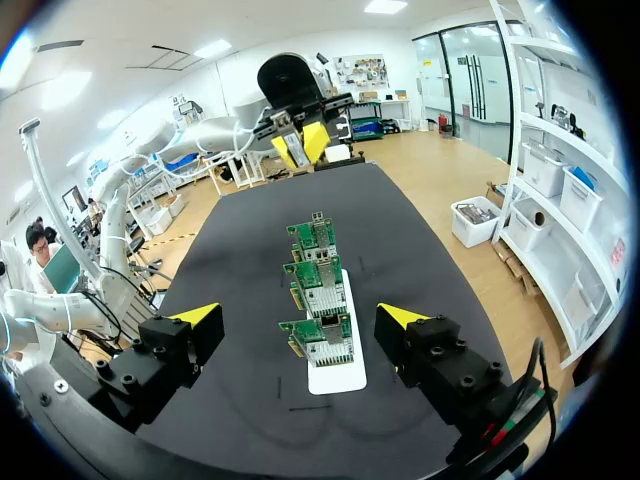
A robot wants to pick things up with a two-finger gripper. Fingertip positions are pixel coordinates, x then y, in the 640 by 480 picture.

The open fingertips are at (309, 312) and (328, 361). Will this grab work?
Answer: Yes

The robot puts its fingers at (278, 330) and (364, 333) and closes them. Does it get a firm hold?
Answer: Yes

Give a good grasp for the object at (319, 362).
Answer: [[275, 341], [366, 325]]

